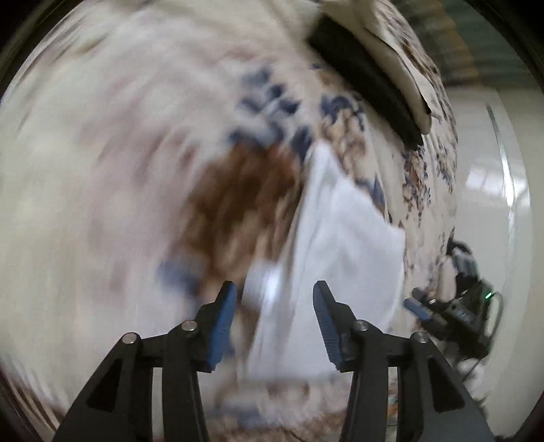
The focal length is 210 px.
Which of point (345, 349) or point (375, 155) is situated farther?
point (375, 155)

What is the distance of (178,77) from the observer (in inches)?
4.38

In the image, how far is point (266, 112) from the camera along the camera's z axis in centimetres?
16.0

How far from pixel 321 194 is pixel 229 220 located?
0.292 feet

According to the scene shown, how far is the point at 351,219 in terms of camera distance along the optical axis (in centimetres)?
20.5

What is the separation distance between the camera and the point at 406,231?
1.088 feet

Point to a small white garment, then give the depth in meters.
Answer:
(343,235), 0.201 meters

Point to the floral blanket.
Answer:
(102, 170)

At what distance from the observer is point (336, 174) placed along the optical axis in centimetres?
20.1

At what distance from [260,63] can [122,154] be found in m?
0.149

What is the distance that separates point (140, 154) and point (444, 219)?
2.396 feet

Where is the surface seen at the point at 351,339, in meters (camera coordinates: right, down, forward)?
(0.030, 0.044, 0.070)

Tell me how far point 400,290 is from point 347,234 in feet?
0.565

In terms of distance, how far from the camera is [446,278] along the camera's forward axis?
0.517 m

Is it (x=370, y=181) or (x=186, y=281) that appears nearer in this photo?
(x=186, y=281)

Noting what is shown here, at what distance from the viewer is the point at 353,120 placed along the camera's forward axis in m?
0.234

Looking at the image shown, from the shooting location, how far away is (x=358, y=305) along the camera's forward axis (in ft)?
0.744

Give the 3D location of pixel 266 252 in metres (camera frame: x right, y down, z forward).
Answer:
(-0.008, 0.019, 0.166)

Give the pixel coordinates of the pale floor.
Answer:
[493, 187]
